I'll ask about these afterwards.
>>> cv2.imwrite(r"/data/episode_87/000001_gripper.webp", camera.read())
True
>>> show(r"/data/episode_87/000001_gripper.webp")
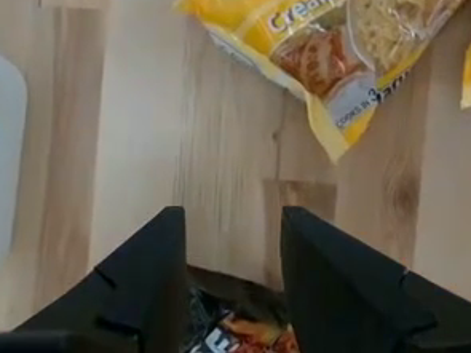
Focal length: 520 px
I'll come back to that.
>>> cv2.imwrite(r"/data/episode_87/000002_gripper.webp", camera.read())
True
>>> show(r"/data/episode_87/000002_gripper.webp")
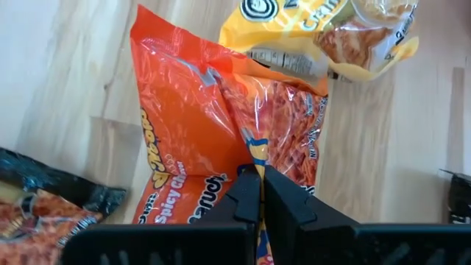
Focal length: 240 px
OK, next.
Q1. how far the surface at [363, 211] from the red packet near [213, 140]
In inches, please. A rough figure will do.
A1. 5

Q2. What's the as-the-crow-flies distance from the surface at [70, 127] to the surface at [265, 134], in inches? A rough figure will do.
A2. 6

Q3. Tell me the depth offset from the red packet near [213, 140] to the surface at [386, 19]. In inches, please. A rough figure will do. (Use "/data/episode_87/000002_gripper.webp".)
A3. 1

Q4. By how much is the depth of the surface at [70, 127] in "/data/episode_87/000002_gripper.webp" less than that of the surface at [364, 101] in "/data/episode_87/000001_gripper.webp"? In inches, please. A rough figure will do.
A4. 3

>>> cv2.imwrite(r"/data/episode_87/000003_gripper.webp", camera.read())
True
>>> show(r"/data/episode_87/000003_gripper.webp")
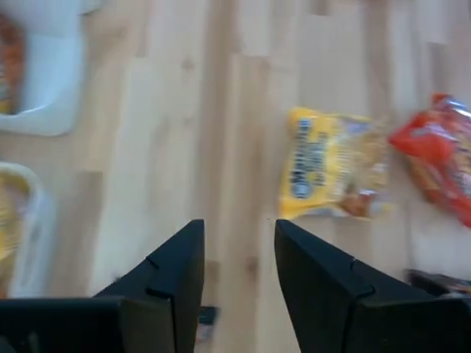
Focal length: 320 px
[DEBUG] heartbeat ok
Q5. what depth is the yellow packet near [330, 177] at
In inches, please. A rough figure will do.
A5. 14

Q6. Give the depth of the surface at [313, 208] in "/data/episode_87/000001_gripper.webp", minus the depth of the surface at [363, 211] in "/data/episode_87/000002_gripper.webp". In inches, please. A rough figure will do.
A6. 5

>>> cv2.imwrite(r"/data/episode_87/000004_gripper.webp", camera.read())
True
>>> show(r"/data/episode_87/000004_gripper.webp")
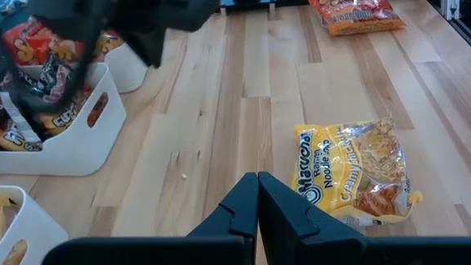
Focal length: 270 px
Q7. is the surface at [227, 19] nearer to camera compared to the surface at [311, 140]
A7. No.

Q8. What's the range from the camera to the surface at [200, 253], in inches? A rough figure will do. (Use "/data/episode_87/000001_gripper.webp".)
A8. 11

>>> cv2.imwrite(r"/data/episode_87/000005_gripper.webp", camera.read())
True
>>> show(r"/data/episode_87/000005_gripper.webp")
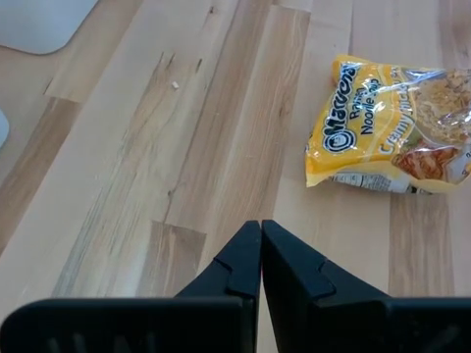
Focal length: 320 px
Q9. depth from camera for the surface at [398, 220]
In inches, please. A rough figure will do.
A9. 10

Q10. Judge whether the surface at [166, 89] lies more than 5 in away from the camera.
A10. Yes.

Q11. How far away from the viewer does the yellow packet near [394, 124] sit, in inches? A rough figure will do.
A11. 9

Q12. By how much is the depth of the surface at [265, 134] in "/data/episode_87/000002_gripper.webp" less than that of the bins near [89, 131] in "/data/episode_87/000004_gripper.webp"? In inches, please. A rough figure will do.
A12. 8

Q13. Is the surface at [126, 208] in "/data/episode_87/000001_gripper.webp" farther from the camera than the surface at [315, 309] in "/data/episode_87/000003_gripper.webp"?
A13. Yes.

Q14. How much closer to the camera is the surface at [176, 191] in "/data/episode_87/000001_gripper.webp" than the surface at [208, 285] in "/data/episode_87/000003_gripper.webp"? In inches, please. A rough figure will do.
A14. 2

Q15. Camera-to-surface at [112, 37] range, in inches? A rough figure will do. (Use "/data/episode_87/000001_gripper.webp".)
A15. 11

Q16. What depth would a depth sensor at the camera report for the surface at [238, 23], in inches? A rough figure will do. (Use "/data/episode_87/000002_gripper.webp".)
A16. 6

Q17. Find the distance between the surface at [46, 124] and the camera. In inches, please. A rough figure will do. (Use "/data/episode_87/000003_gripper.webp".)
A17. 12

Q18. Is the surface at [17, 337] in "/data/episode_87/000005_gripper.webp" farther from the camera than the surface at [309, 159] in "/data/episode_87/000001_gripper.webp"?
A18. No.

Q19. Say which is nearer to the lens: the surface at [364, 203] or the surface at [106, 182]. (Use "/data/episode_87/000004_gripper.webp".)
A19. surface at [364, 203]

